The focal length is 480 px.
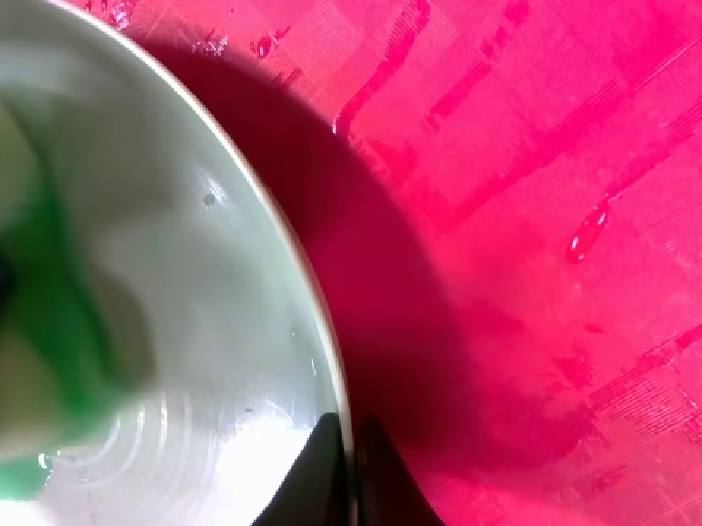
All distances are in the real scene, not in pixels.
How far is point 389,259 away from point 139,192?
0.056m

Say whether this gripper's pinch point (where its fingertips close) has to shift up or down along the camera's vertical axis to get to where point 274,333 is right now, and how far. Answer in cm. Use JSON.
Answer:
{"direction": "up", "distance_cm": 2.0}

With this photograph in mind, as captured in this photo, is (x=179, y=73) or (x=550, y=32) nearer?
(x=550, y=32)

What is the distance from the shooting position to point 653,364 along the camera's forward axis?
81 millimetres

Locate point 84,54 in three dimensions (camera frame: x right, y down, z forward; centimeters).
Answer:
(-5.7, -4.4, 10.0)

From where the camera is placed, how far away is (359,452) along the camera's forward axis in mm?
80

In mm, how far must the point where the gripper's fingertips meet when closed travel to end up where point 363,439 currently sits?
17

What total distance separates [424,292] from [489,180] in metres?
0.024

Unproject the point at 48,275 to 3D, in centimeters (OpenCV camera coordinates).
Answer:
(-7.0, 0.3, 10.9)

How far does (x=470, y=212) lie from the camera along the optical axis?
87mm

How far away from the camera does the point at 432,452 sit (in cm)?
9.7

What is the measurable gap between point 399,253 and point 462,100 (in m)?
0.030

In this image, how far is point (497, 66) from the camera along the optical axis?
82 millimetres

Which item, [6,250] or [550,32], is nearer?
[550,32]

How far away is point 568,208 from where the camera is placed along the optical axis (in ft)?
0.269

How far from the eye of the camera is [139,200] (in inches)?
4.06

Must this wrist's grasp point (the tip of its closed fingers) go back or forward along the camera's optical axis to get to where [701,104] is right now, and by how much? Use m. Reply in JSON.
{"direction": "back", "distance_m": 0.021}

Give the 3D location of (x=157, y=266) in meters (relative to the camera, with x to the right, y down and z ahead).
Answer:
(-0.043, 0.001, 0.104)

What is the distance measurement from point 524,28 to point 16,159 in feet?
0.366

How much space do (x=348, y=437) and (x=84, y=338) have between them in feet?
0.223

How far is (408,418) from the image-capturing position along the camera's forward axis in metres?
0.097

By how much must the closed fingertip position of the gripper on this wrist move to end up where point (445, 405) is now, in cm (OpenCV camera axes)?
(1.9, -0.6, 0.0)

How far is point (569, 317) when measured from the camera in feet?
0.277

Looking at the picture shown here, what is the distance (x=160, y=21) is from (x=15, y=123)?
4.2cm
